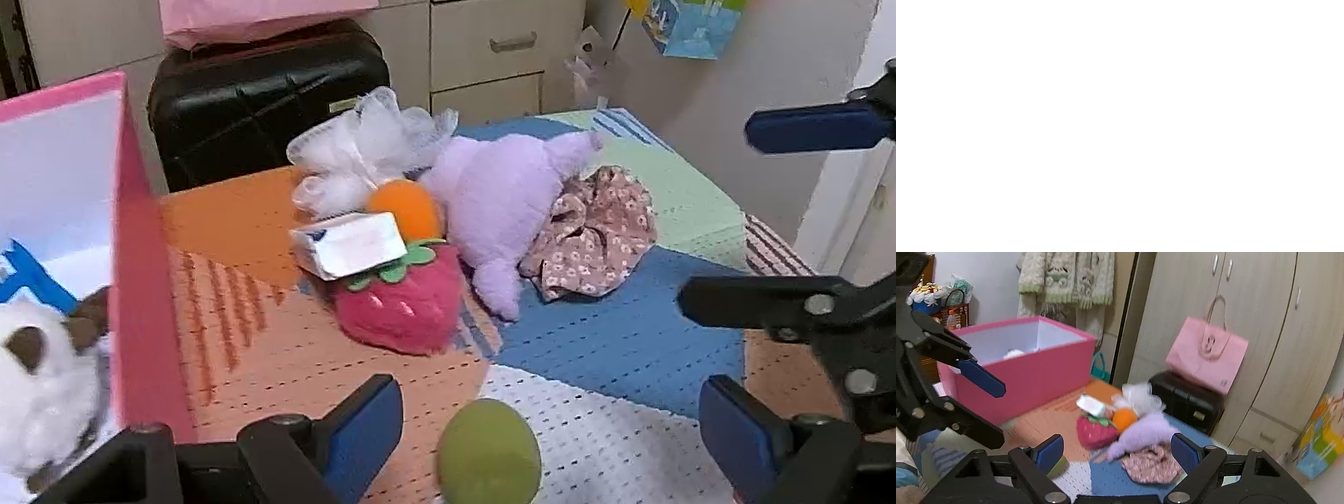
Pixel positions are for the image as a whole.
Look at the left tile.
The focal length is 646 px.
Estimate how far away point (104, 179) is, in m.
0.307
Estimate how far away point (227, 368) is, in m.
0.286
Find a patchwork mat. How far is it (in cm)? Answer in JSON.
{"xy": [622, 325], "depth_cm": 33.9}
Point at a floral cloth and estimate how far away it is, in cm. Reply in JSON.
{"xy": [598, 230], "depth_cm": 35.3}
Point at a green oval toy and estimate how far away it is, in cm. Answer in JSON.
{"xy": [488, 460], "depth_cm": 24.1}
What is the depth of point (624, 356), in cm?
32.2
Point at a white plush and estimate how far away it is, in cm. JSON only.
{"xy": [19, 385], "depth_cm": 18.7}
